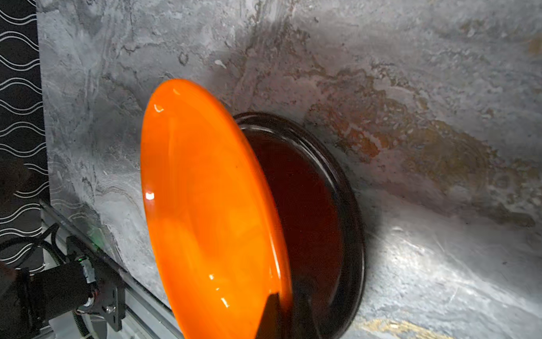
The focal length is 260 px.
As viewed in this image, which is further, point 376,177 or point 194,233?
point 194,233

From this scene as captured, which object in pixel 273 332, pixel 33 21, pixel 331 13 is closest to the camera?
pixel 273 332

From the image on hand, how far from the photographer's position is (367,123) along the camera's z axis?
142 millimetres

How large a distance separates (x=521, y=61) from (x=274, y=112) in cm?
12.9

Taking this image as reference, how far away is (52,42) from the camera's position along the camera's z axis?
18.28 inches

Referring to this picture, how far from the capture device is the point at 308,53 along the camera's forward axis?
160 millimetres

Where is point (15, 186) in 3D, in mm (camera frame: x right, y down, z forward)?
(-180, 11, 198)

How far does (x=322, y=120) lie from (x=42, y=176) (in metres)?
0.701

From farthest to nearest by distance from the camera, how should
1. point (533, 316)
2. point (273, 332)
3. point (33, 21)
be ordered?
point (33, 21)
point (533, 316)
point (273, 332)

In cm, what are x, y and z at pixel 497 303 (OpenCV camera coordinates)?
(10.2, 5.6, 11.5)

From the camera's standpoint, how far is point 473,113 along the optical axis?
0.111m

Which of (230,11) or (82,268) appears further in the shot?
(82,268)

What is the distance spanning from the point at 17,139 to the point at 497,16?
771mm

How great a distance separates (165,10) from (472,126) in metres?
0.263

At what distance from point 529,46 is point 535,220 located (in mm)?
66

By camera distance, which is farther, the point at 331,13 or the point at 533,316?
the point at 331,13

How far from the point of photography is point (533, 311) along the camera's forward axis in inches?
4.22

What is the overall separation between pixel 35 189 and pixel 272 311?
73.4 centimetres

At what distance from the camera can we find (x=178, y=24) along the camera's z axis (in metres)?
0.240

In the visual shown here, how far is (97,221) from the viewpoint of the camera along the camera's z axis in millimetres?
417

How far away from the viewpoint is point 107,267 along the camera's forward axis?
393 mm

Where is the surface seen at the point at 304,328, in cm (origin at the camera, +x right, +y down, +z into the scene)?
(1.0, 4.2, 7.5)

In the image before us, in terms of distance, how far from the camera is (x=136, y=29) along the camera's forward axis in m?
0.285
